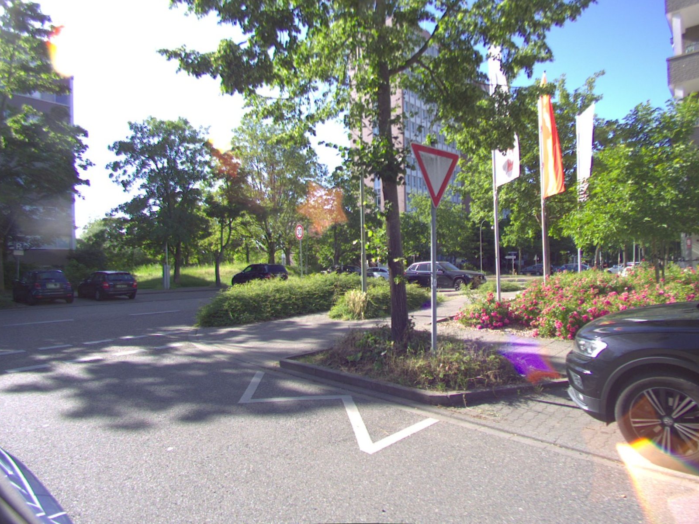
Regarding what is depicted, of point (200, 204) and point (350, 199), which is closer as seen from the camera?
point (200, 204)

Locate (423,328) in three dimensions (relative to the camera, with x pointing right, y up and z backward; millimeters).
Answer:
(1527, -1322, -8901)

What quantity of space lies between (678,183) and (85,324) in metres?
14.9

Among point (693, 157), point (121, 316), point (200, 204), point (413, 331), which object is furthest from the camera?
point (200, 204)

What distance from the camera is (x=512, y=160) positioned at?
352 inches

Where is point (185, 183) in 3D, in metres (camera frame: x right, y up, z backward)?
(-11.59, 5.43, -31.38)

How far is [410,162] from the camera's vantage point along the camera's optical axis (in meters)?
5.66

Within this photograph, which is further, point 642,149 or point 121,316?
point 121,316

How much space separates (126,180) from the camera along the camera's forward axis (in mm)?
35322

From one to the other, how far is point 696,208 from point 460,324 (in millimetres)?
5277

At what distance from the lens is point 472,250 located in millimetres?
71622

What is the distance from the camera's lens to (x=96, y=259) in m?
48.5

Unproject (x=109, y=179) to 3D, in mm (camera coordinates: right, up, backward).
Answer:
(-17566, 5867, -32668)

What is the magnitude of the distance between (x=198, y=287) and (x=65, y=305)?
1446cm

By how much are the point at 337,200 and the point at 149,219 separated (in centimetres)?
1587

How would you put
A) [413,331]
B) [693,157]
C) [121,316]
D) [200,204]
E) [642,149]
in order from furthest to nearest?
[200,204] → [121,316] → [642,149] → [693,157] → [413,331]

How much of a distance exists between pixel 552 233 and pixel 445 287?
25.4 ft

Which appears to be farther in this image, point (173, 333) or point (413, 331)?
point (173, 333)

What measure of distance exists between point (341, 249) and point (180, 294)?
19346mm

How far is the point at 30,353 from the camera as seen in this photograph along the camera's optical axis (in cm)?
800

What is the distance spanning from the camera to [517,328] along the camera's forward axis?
27.5 feet

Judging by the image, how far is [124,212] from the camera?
29952 mm

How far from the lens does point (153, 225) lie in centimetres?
3077
